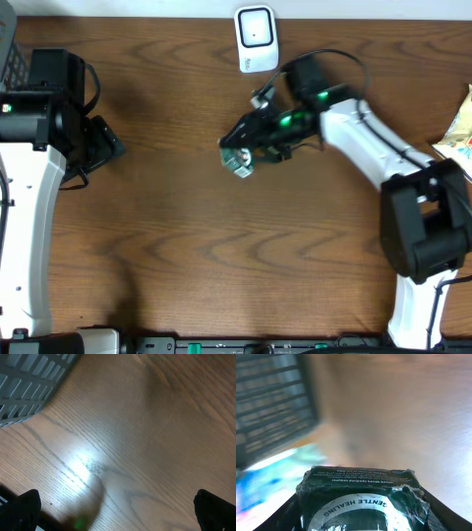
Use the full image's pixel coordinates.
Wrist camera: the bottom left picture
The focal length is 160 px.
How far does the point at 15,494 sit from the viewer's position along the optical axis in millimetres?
361

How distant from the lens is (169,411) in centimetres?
30.4

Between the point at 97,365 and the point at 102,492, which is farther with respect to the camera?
the point at 102,492

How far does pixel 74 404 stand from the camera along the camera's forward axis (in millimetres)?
313

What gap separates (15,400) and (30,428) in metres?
0.14

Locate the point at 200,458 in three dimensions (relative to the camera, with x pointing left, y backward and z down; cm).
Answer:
(-16.2, -31.6, 3.2)

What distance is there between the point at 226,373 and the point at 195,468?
7.22 inches

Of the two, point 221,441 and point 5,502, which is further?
point 5,502

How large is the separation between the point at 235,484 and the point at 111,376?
32.5cm

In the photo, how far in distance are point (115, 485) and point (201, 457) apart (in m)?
0.18

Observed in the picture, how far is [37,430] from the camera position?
0.33m

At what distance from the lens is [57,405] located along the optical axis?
1.035 feet

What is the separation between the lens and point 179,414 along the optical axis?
304mm

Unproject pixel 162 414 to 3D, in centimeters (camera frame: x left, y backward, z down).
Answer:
(-8.5, -30.6, -5.3)

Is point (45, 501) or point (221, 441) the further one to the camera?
point (45, 501)

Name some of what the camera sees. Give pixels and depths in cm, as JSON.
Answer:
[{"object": "basket", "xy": [6, 383], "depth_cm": 16.2}]

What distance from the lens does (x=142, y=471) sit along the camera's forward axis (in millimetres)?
329

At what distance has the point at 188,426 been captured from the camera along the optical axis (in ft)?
1.00
